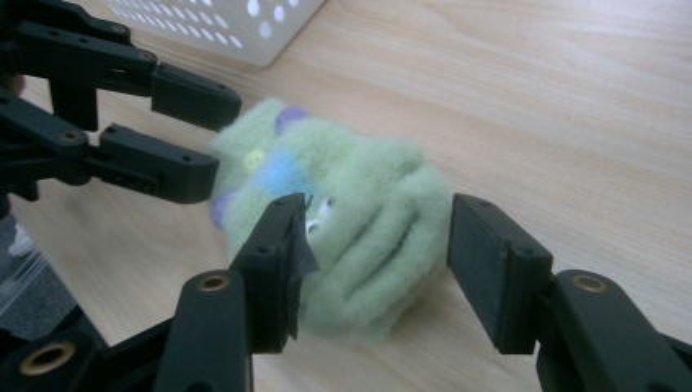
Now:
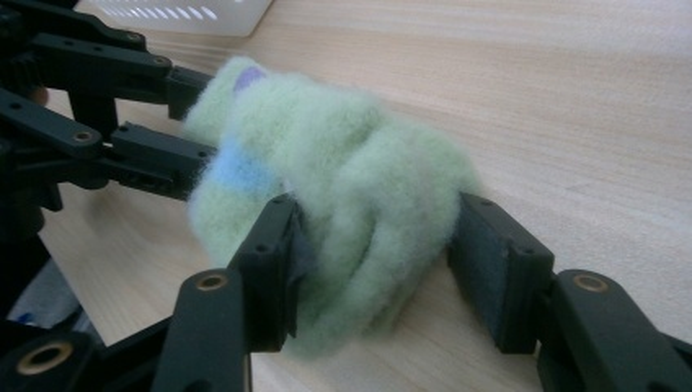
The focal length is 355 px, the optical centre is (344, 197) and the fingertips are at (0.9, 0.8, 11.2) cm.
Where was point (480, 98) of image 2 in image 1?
[470, 162]
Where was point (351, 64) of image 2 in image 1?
[364, 112]
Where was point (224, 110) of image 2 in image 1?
[257, 134]
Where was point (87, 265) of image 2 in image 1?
[80, 257]
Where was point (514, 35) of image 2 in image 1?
[498, 116]
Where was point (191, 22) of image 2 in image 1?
[213, 43]
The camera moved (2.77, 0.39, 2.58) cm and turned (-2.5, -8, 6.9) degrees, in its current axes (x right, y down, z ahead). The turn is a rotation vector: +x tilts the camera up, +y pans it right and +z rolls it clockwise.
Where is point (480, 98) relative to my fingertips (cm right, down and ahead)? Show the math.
In image 1: (470, 162)
Lens distortion: small
Corrected for the turn = (470, 162) rotated by (2.5, 8, -6.9) degrees = (523, 125)
Shift in x = 523 − 480 = 43 px
Pixels from centre = 523 − 344 = 179 px
Depth = (focal length × move right − pixels from centre × move ahead) / shift = (355 × 2.77 − 179 × 2.58) / 43 = (983.35 − 461.82) / 43 = 521.53 / 43 = 12.1 cm
Right of the camera = (x − centre x) × depth / focal length = (480 − 344) × 12.1 / 355 = 4.6 cm
Down from the camera = (y − centre y) × depth / focal length = (98 − 197) × 12.1 / 355 = -3.4 cm
Offset = (right, down, depth) − fingertips = (4.6, -3.4, 12.1) − (0.9, 0.8, 11.2) = (3.7, -4.2, 0.9) cm
Between the fingers? no
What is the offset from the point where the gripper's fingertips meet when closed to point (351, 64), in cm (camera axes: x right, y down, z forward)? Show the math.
In image 1: (364, 112)
Lens distortion: small
Corrected for the turn = (364, 112) rotated by (2.5, 8, -6.9) degrees = (403, 89)
Shift in x = 403 − 351 = 52 px
Pixels from centre = 403 − 344 = 59 px
Depth = (focal length × move right − pixels from centre × move ahead) / shift = (355 × 2.77 − 59 × 2.58) / 52 = (983.35 − 152.22) / 52 = 831.13 / 52 = 16.0 cm
Right of the camera = (x − centre x) × depth / focal length = (351 − 344) × 16.0 / 355 = 0.3 cm
Down from the camera = (y − centre y) × depth / focal length = (64 − 197) × 16.0 / 355 = -6.0 cm
Offset = (right, down, depth) − fingertips = (0.3, -6.0, 16.0) − (0.9, 0.8, 11.2) = (-0.6, -6.8, 4.8) cm
Between the fingers? no
